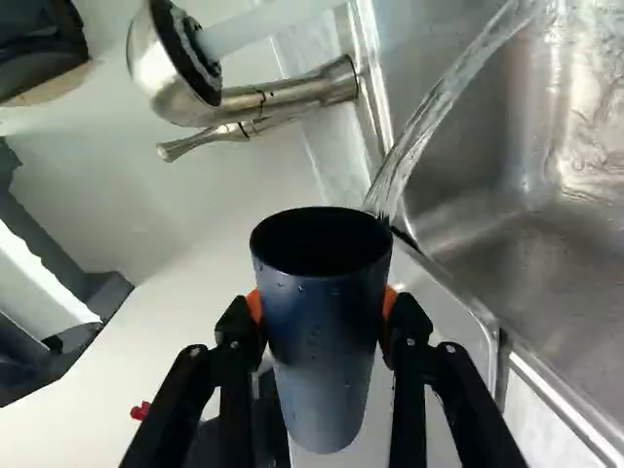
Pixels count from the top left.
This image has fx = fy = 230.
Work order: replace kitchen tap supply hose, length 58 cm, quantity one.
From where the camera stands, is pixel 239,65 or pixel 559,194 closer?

Pixel 559,194.

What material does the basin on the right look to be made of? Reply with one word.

Metal

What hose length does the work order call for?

The work order calls for a hose length of 58 cm.

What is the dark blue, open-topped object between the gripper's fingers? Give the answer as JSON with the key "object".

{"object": "cup"}

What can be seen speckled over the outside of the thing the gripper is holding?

small water droplets

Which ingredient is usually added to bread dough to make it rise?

yeast

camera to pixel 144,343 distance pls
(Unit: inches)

21.5 inches.

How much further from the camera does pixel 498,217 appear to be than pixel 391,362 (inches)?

8.0 inches.

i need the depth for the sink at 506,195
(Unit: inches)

13.5 inches.

